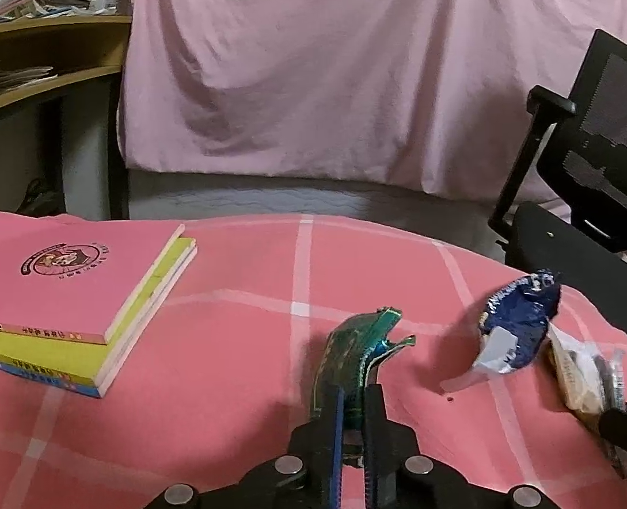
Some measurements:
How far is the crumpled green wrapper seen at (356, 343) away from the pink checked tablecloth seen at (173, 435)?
Somewhere around 79 millimeters.
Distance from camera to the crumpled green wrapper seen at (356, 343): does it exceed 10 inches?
no
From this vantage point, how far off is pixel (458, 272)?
Around 238 millimeters.
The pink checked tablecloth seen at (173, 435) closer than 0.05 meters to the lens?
no
